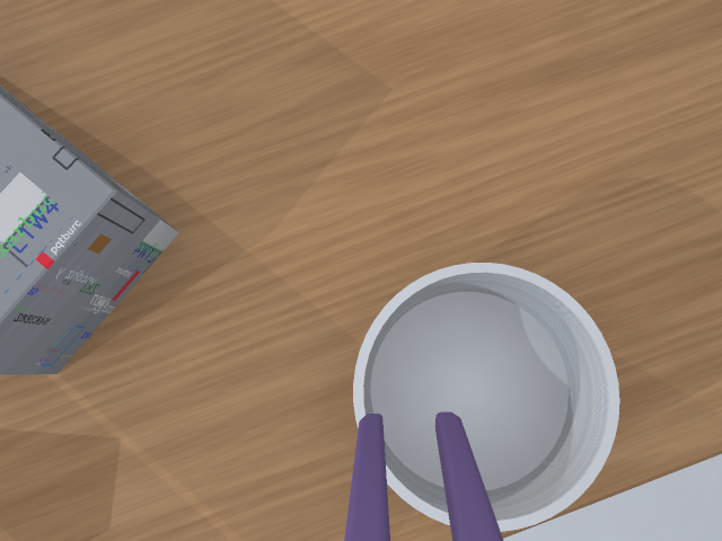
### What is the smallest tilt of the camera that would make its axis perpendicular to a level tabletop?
10 deg

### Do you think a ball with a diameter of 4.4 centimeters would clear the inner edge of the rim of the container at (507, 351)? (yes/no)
yes

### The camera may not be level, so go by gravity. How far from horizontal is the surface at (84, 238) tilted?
89 deg

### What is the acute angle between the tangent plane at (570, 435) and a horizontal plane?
88 deg

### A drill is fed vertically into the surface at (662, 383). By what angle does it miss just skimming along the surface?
90 deg

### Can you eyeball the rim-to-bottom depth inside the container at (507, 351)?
4.0 centimeters

